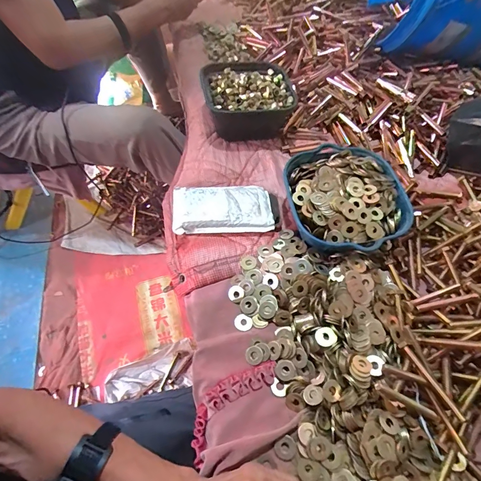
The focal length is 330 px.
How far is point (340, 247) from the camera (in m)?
0.505
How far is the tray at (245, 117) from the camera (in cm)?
67.2
